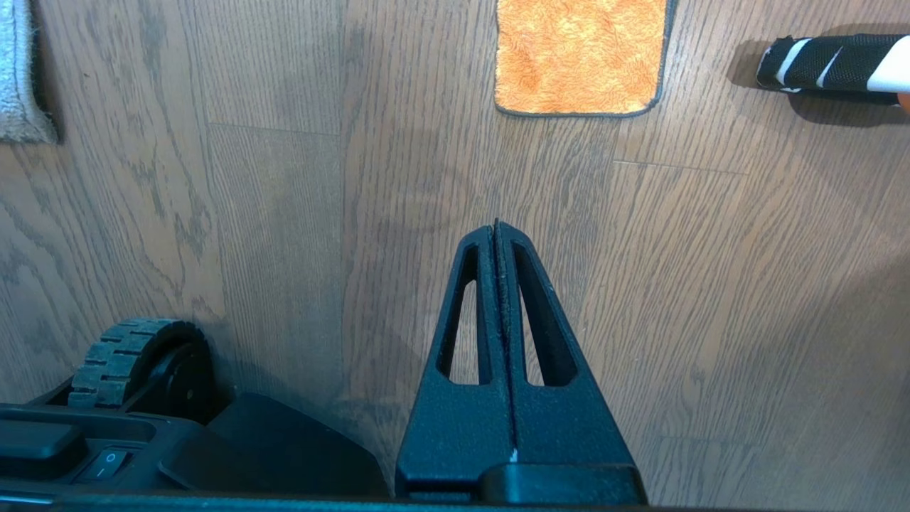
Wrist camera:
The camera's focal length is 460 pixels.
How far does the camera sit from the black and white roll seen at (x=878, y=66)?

28.3 centimetres

